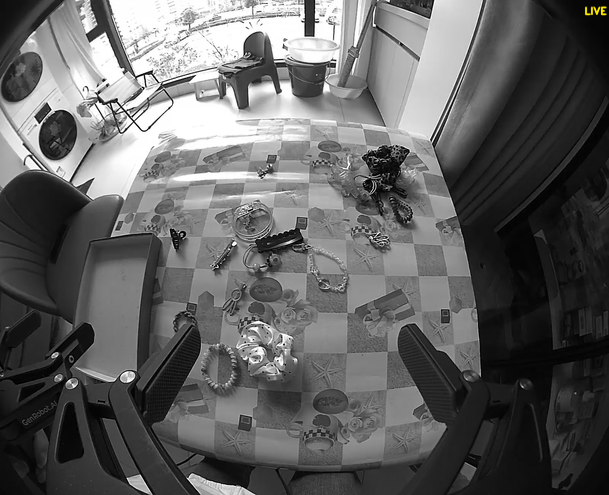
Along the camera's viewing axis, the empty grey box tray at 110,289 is 0.369 m out.
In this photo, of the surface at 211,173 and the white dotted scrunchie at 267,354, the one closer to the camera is the white dotted scrunchie at 267,354.
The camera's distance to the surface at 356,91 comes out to 1.402 m.
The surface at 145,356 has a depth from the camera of 0.318 m.
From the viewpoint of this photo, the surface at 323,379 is 0.319 m away.
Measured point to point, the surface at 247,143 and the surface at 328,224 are 0.285 m apart.
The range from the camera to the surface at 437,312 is 0.351 m.
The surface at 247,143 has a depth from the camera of 0.498 m.
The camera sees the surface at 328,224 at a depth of 0.418 m.
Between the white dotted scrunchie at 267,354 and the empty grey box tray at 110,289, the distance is 0.355 m.
